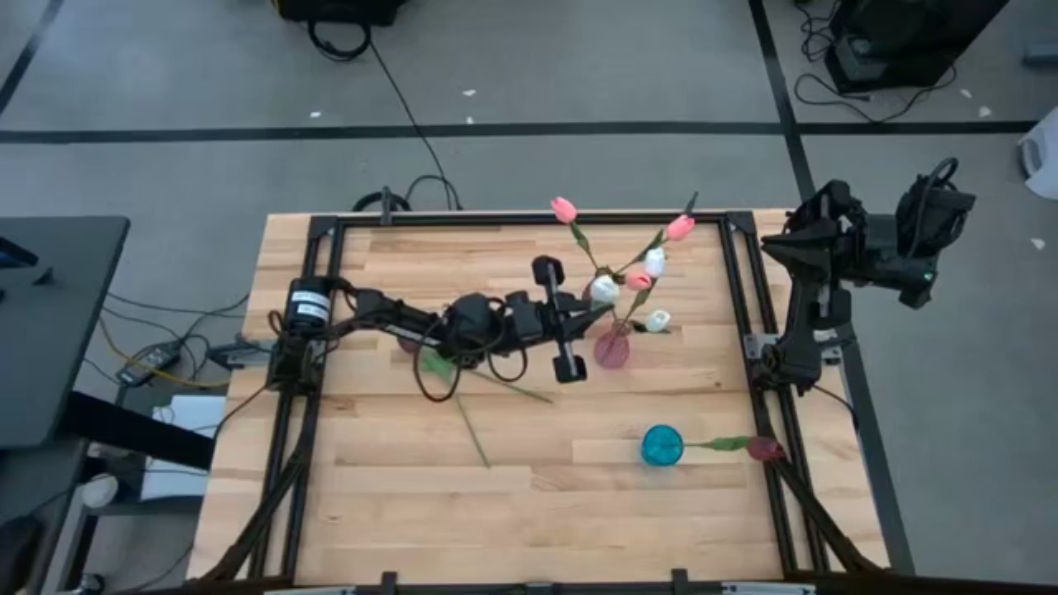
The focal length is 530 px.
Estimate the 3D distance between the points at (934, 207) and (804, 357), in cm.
36.0
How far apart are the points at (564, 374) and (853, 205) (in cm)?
54.1
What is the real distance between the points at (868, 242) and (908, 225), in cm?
9.4
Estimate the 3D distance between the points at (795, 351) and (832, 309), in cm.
32.5
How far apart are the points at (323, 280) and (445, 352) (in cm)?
21.0
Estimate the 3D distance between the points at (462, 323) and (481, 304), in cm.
3.7
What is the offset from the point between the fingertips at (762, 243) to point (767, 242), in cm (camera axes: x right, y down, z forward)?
0.8, -0.2, 0.4
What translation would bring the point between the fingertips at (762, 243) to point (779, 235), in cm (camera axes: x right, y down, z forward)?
1.8, -1.0, -0.5
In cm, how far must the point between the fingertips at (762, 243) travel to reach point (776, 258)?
2.5
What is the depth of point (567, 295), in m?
0.773
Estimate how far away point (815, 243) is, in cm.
66.9
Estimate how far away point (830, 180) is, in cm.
65.9
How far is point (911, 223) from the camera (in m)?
0.625
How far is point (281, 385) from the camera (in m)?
0.923
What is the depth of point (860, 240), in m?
0.612
